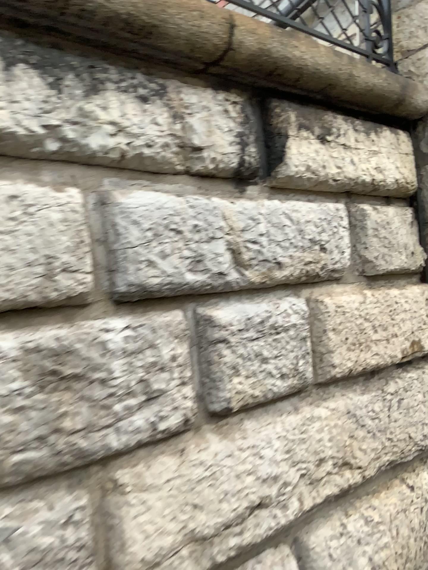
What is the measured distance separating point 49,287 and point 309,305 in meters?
1.13

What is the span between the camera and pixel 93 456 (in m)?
1.36

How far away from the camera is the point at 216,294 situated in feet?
5.85

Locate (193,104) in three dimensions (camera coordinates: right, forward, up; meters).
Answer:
(-0.07, 1.72, 0.64)

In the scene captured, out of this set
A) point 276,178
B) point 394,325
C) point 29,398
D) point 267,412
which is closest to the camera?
point 29,398

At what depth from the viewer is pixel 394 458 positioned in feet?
7.43

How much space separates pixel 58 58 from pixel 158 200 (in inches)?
20.0

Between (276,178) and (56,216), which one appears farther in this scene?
(276,178)

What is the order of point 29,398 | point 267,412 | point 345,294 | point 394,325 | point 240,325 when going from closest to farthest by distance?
point 29,398, point 240,325, point 267,412, point 345,294, point 394,325

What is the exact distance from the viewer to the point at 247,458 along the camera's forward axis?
5.54 feet

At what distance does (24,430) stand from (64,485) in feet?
0.74

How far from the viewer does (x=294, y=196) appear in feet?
7.04

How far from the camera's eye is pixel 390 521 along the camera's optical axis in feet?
7.15

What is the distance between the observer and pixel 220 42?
1676 mm

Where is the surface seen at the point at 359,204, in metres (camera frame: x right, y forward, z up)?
(0.74, 2.39, 0.37)

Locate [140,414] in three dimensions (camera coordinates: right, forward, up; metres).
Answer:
(-0.22, 1.45, -0.42)

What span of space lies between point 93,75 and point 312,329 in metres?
1.30

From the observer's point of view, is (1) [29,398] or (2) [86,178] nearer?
(1) [29,398]

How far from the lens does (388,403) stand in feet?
7.41

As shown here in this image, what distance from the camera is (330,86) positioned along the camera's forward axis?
214cm

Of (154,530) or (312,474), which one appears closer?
(154,530)

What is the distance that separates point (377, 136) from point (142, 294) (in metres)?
1.61

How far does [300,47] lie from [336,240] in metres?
0.84
